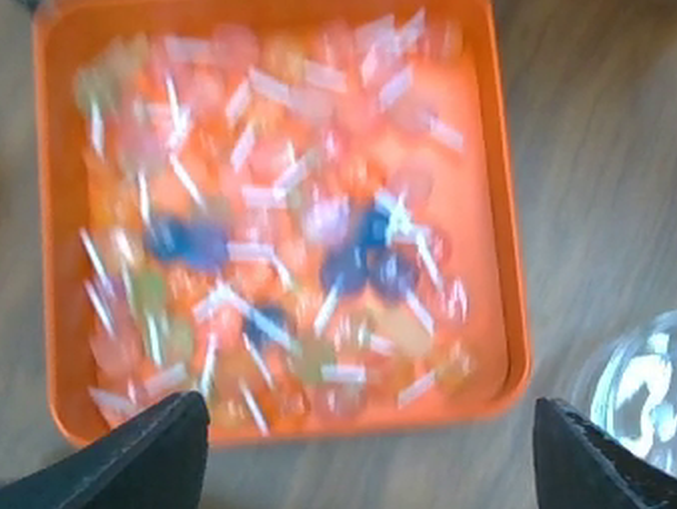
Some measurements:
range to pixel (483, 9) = 32.4 centimetres
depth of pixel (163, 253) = 35.4 centimetres
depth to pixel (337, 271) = 35.1 centimetres
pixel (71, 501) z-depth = 9.3 centimetres
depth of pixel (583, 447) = 10.9 centimetres
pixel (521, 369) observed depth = 30.1 centimetres
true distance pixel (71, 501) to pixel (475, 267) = 27.5 centimetres
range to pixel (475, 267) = 35.1 centimetres
